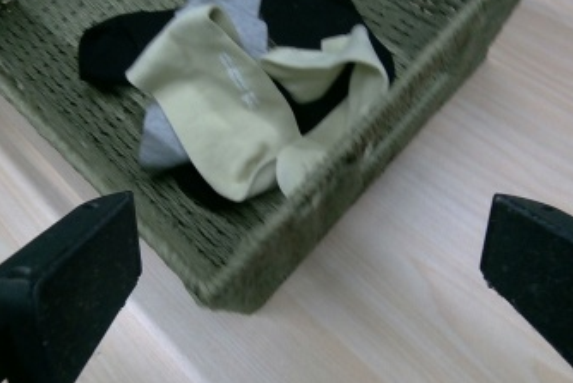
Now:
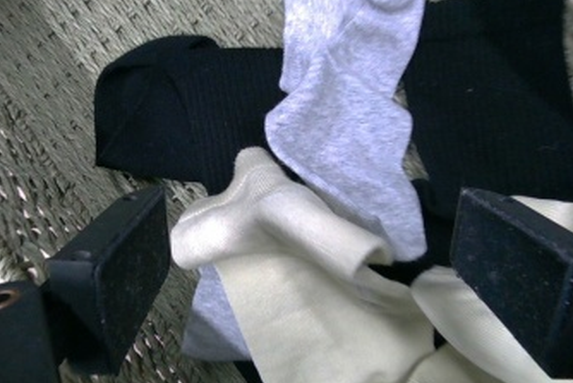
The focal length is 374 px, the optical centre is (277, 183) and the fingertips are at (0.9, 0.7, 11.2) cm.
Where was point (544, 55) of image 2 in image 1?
out of view
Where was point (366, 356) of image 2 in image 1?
[255, 135]
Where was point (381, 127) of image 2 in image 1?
[249, 28]
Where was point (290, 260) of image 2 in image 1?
[200, 82]
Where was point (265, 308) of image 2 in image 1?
[188, 114]
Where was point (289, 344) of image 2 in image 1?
[206, 135]
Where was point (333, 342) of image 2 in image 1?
[234, 132]
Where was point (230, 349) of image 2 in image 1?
[171, 153]
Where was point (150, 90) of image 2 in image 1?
[114, 41]
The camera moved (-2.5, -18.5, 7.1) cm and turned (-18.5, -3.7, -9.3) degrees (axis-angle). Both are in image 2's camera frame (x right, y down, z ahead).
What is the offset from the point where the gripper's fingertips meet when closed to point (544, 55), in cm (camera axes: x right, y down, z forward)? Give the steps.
Match in image 1: out of view, so can't triangulate
Depth by eye ≈ 16.9 cm
Right of the camera = (x - centre x) * depth / focal length = (544 - 277) * 16.9 / 374 = 12.1 cm
Down from the camera = (y - centre y) * depth / focal length = (55 - 183) * 16.9 / 374 = -5.8 cm
Offset = (right, down, depth) - fingertips = (12.1, -5.8, 16.9) - (0.9, 0.7, 11.2) = (11.2, -6.5, 5.7) cm
Between the fingers? no
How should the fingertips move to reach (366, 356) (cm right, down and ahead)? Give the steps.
Match in image 1: (255, 135)
Lens distortion: small
With the camera's turn undone = (255, 135) rotated by (18.5, 3.7, 9.3) degrees = (298, 1)
Shift in y = 1 - 356 = -355 px
Pixels from centre = 1 - 183 = -182 px
Depth = (focal length * move down - pixels from centre * move ahead) / shift = (374 * (-18.5) - (-182) * 7.1) / (-355) = (-6919 - (-1292.2)) / (-355) = -5626.8 / (-355) = 15.9 cm
Right of the camera = (x - centre x) * depth / focal length = (366 - 277) * 15.9 / 374 = 3.8 cm
Down from the camera = (y - centre y) * depth / focal length = (356 - 183) * 15.9 / 374 = 7.4 cm
Offset = (right, down, depth) - fingertips = (3.8, 7.4, 15.9) - (0.9, 0.7, 11.2) = (2.9, 6.7, 4.7) cm
Between the fingers? no
